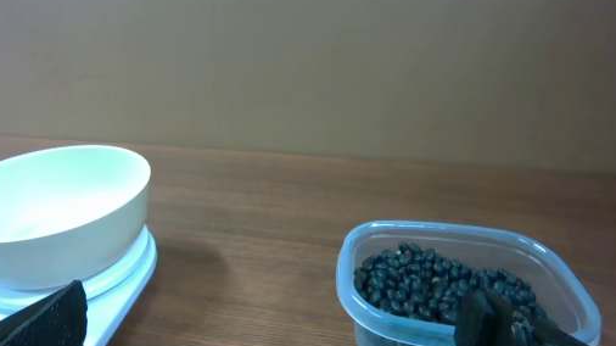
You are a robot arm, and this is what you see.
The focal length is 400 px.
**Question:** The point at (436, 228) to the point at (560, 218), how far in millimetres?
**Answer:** Estimated: 248 mm.

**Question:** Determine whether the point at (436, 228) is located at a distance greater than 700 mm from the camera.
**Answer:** Nope

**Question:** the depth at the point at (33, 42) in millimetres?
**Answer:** 612 mm, roughly.

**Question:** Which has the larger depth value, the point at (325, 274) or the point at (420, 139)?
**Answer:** The point at (420, 139) is deeper.

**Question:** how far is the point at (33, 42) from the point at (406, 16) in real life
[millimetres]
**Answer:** Estimated: 591 mm.

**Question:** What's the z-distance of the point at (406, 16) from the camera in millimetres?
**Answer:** I'd say 540 mm.

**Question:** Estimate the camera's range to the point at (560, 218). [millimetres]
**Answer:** The point at (560, 218) sits about 486 mm away.

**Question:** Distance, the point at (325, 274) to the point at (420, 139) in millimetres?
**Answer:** Roughly 313 mm.

